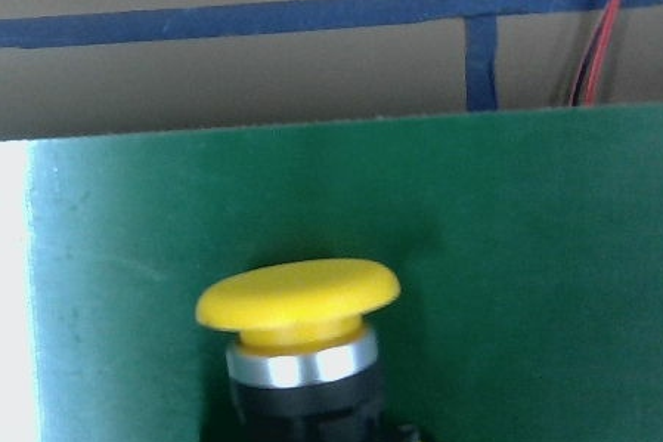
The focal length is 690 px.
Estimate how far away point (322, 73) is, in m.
0.222
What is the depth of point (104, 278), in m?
0.159
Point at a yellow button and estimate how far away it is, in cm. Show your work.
Location: (303, 306)
Edge pixels: (198, 320), (398, 295)
Apparent size = √((398 − 198)² + (320 − 295)²) = 202 px
True size ≈ 4.1 cm
Depth = focal length × true size / apparent size = 690 × 4.1 / 202 = 14.0 cm
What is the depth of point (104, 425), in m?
0.160
